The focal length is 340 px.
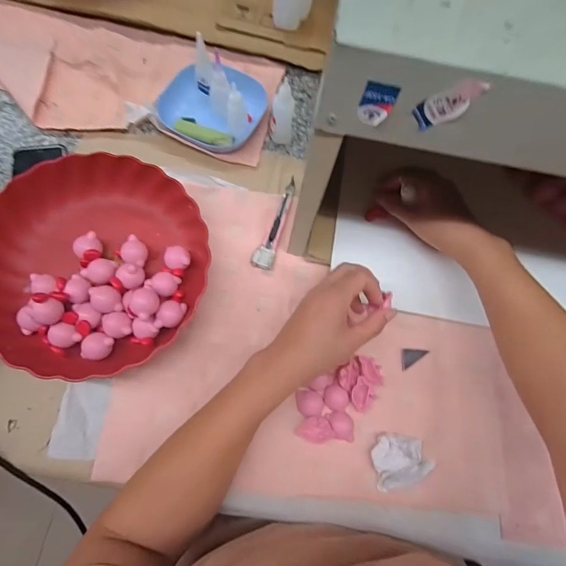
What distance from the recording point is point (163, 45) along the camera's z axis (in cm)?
55.1

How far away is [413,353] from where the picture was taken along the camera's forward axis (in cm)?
39.7

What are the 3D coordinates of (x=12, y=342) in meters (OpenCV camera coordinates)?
(-0.284, 0.062, 0.353)

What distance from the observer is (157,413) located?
0.363 meters

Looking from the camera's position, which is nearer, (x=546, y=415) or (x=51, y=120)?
(x=546, y=415)

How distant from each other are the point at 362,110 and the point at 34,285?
14.80 inches

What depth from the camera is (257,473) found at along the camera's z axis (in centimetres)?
35.2

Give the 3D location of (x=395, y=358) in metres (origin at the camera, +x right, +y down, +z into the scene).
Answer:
(0.133, 0.089, 0.399)

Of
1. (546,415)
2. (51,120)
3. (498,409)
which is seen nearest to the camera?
(546,415)

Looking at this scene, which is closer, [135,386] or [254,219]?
[135,386]

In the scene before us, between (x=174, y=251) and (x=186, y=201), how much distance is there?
0.194 ft

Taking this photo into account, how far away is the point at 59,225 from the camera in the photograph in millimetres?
406

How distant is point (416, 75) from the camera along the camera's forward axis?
0.186 meters

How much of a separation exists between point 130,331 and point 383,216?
1.090 ft

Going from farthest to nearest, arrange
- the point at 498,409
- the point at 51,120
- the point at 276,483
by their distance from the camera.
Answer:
the point at 51,120
the point at 498,409
the point at 276,483

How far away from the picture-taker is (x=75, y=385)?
1.187 ft

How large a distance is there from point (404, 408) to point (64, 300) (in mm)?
390

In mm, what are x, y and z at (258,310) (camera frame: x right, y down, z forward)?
(-30, 33, 408)

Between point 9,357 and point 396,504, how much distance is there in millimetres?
415

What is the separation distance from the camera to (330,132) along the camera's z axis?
0.228m

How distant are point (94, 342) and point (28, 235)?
0.158m

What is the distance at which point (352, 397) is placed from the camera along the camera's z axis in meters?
0.372

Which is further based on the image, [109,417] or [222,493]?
[109,417]
